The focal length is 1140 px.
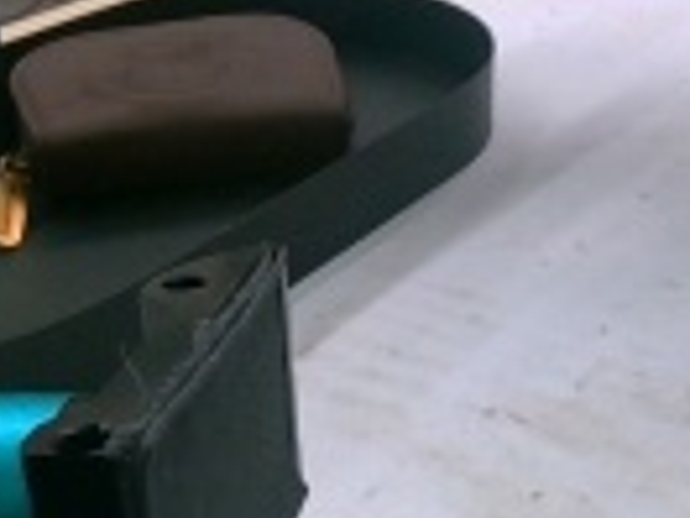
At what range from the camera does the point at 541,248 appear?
0.34 meters

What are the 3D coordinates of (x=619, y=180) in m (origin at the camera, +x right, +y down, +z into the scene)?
(0.094, -0.027, 0.380)

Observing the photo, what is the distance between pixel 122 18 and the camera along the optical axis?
45.3 cm

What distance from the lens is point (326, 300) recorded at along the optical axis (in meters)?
0.32

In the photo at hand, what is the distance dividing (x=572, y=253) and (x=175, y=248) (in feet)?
0.39

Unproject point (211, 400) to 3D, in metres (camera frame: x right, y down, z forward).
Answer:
(-0.010, 0.011, 0.089)

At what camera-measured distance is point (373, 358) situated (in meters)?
0.30

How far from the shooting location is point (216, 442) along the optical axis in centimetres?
9.0

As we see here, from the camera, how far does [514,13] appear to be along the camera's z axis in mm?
533

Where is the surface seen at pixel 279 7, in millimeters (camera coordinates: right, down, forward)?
(-24, -102, 477)

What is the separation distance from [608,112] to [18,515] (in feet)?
1.23

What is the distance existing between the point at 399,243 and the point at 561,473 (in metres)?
0.12

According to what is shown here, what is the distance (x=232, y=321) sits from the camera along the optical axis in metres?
0.10

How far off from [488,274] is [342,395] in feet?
0.23

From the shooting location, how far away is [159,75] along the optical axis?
39.2 centimetres

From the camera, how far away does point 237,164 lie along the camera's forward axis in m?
0.38
